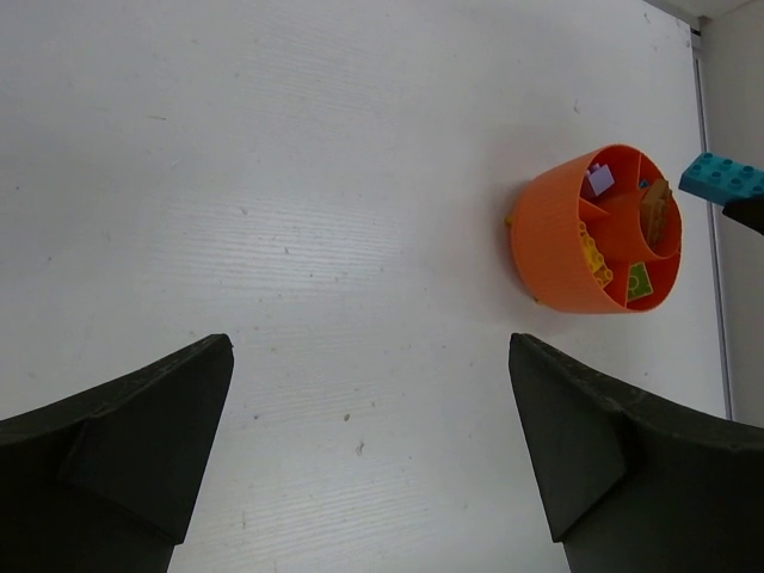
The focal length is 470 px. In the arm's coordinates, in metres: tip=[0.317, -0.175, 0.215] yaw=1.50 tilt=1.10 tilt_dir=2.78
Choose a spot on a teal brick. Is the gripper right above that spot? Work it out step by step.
Teal brick: pixel (720, 179)
Where the gripper would land: (236, 352)
Error right in the image ≈ 0.352 m
Error up in the image ≈ 0.139 m
Image right, in the arm's axes = (cos(yaw), sin(yaw)) = (cos(1.50), sin(1.50)) = (0.071, 0.997)
Image up, in the arm's axes = (-sin(yaw), cos(yaw)) = (-0.997, 0.071)
Move = error right * image right + error up * image up = 0.352 * (0.071, 0.997) + 0.139 * (-0.997, 0.071) = (-0.114, 0.361) m
Goal = tip + move = (0.317, -0.175) + (-0.114, 0.361) = (0.203, 0.186) m
Distance to move = sqrt((-0.114)^2 + 0.361^2) = 0.379 m
Lined up (within 0.02 m)? 0.379 >= 0.02, so no
